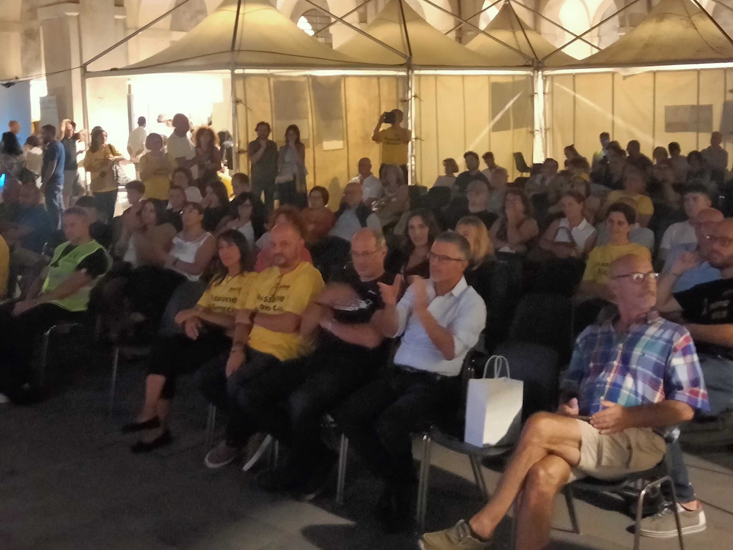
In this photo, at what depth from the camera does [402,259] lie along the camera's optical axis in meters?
5.97

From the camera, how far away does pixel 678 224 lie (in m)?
6.33

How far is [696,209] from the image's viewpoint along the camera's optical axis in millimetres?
5876

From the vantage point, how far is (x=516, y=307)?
5064 mm

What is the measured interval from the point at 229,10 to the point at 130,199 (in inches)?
126

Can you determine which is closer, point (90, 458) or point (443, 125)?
point (90, 458)

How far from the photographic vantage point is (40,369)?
599cm

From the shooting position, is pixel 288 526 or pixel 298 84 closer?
pixel 288 526

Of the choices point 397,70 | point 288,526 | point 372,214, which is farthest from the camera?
point 397,70

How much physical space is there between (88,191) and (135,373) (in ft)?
22.4

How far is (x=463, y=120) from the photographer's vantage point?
13221 mm

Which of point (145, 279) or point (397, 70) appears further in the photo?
point (397, 70)

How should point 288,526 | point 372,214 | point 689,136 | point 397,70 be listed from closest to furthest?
1. point 288,526
2. point 372,214
3. point 397,70
4. point 689,136

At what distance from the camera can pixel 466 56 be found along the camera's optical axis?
1215 cm

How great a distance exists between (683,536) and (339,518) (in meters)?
1.35

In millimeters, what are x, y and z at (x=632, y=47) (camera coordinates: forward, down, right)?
(12038, -2716, 3174)

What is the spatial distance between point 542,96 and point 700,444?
377 inches

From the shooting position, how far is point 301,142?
11198 millimetres

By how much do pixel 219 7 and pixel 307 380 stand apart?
23.0 ft

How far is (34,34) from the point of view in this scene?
2072 centimetres

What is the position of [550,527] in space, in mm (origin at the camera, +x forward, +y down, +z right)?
(3452, 867, 632)

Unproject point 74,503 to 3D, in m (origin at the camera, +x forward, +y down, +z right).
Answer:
(4.26, 0.99, -1.27)

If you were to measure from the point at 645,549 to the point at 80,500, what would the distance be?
235cm
